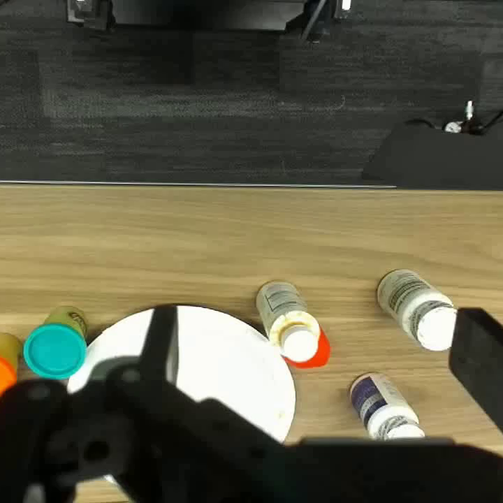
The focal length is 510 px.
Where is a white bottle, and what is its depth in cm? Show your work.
Position in the image: (411, 304)
Edges: (402, 330), (434, 287)
Size in pixels = √((434 − 402)² + (330 − 287)²) = 54 px
Actual size ≈ 4.5 cm
Depth = focal length × actual size / size in pixels = 510 × 4.5 / 54 = 42.5 cm
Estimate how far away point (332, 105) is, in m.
1.502
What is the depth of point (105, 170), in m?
1.505
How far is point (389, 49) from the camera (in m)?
1.467
